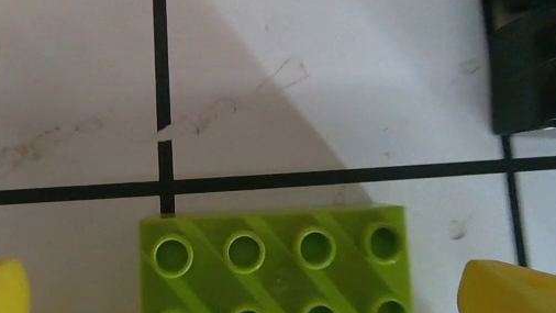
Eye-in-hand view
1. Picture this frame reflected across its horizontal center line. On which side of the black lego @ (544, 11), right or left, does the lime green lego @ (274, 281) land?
Left
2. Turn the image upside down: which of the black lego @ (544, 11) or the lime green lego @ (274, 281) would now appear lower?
The black lego
